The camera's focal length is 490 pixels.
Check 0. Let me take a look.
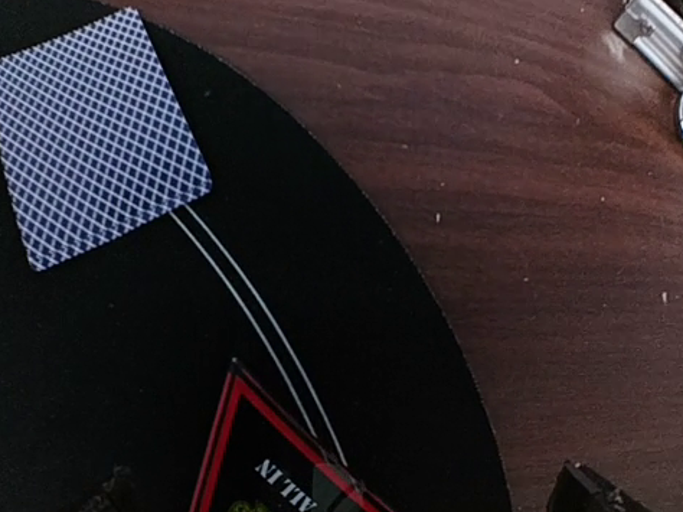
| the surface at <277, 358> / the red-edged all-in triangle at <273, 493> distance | 3.8 cm |
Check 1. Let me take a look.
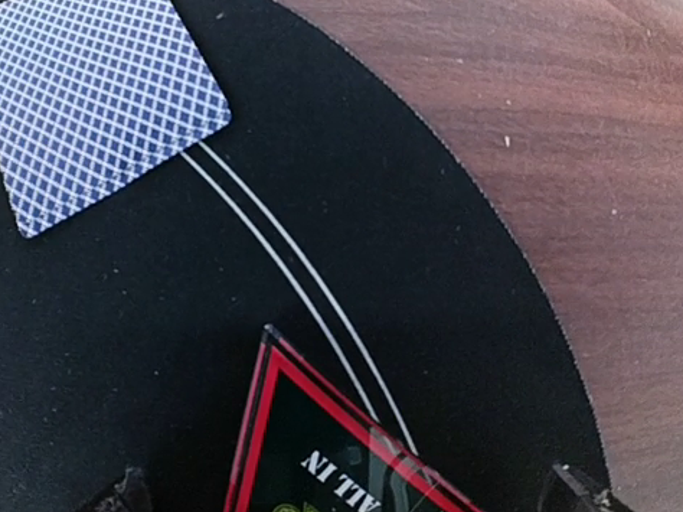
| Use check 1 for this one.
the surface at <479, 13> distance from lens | 13.8 cm |
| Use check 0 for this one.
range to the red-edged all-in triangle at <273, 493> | 12.0 cm |
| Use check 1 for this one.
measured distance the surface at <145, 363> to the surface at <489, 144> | 10.3 cm |
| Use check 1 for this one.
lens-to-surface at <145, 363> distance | 10.3 cm |
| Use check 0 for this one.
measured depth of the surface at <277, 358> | 13.5 cm |
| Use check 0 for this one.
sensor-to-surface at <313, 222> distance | 14.9 cm |
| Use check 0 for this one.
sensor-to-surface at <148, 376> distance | 12.6 cm |
